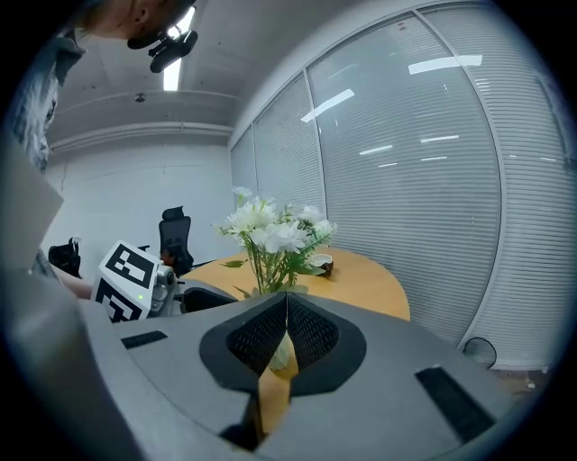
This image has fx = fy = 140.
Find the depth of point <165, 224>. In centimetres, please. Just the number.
141.1
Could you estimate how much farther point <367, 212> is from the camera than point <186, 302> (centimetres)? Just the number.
61.3
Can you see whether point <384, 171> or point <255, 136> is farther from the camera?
point <255, 136>
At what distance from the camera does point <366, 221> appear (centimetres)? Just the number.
78.4
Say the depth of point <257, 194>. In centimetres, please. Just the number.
181.5
